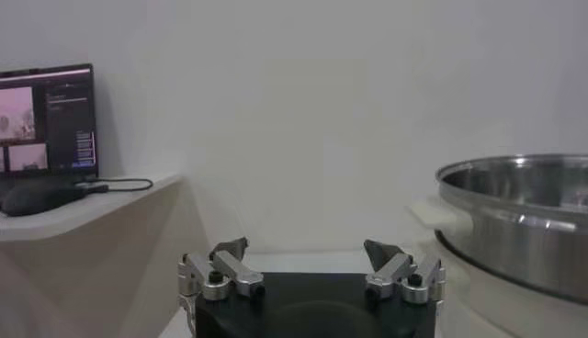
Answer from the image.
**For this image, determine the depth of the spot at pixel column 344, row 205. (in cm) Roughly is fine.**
66 cm

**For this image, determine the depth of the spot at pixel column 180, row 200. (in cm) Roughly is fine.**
71 cm

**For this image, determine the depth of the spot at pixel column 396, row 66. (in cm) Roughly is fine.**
61 cm

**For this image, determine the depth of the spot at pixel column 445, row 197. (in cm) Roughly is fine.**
34 cm

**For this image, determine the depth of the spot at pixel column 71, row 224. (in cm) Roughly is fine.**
39 cm

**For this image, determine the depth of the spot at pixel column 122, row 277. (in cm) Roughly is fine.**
77 cm

